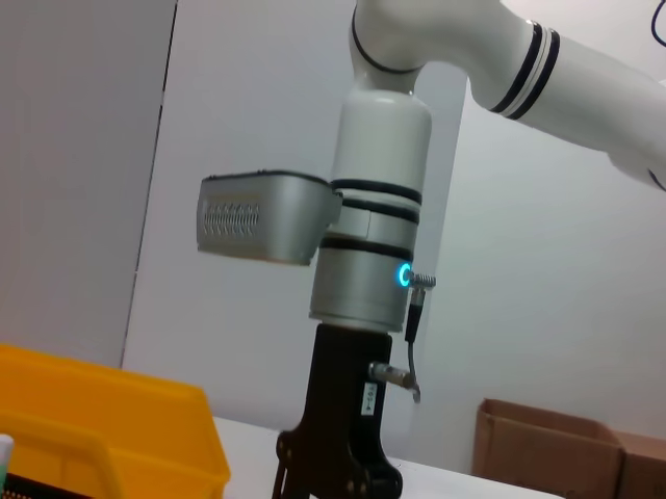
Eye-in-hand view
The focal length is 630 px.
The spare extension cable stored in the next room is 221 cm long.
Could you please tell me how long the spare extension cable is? The spare extension cable is 221 cm long.
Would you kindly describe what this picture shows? A white and grey robot arm with a black gripper and a camera-like housing reaches down near a yellow-orange container and some brown boxes, with pale panels behind it.
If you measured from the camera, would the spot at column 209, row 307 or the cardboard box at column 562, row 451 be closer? The spot at column 209, row 307.
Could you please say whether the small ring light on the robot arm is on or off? On, glowing blue
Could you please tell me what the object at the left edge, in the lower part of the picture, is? It is a yellow-orange plastic bin or container.
